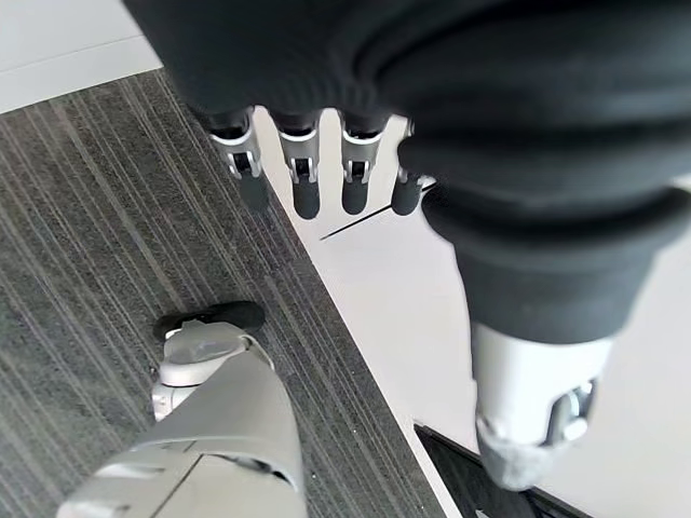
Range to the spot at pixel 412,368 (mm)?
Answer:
562 mm
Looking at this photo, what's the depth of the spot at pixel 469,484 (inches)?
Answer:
22.8 in
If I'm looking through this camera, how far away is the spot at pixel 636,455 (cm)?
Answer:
27.5 cm
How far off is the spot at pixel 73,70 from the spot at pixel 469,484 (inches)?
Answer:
36.4 in
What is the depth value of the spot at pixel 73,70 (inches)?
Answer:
20.5 in
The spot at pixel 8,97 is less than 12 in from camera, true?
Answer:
No
